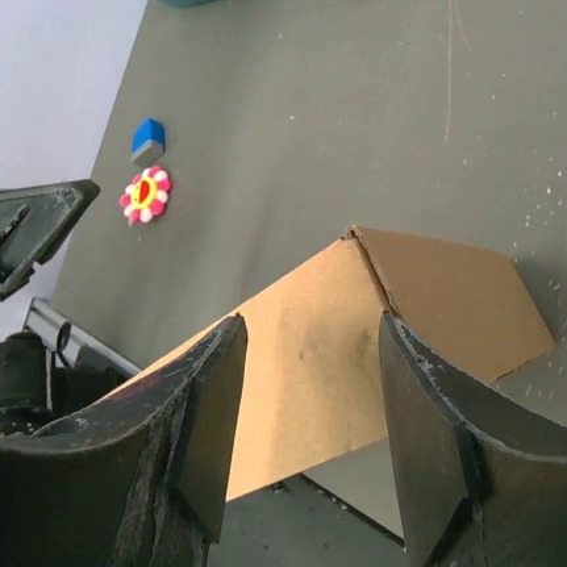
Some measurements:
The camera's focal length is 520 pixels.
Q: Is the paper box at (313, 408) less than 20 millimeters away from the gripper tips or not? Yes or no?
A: no
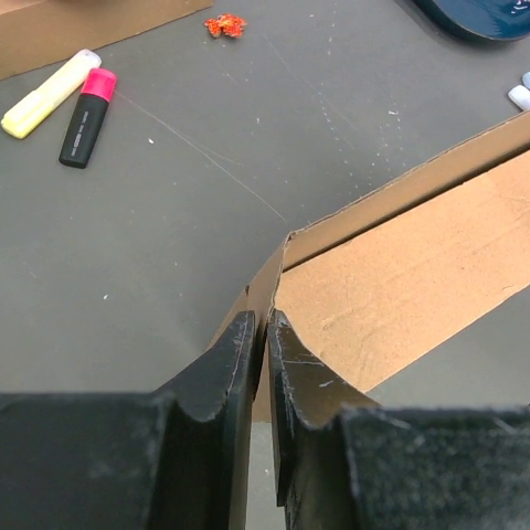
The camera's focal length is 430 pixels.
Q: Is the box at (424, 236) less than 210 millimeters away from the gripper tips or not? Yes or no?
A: yes
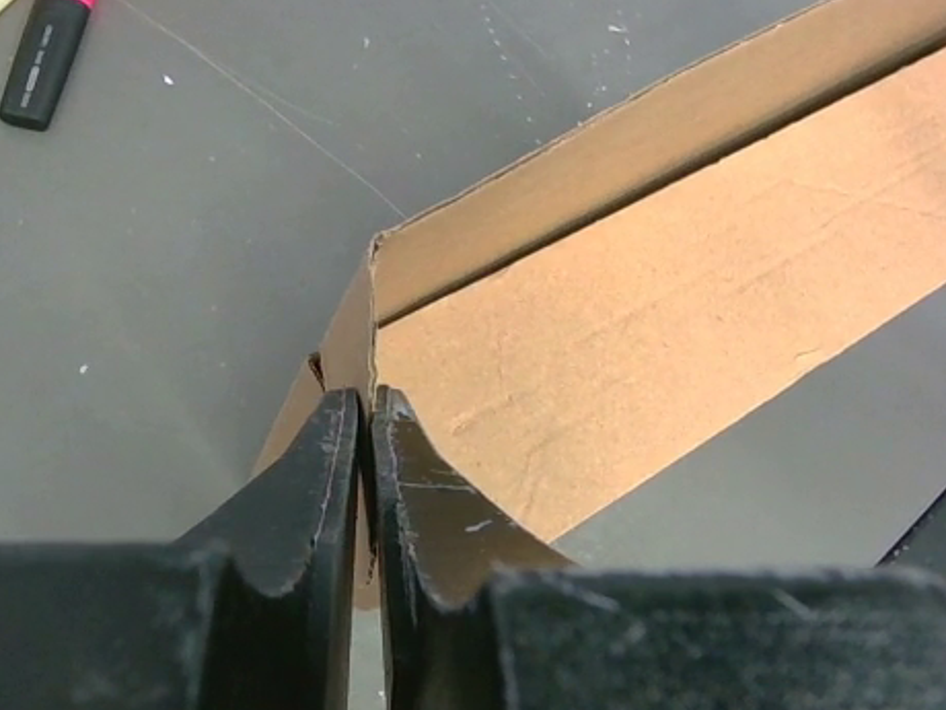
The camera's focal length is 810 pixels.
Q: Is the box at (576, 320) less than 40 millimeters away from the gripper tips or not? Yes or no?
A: no
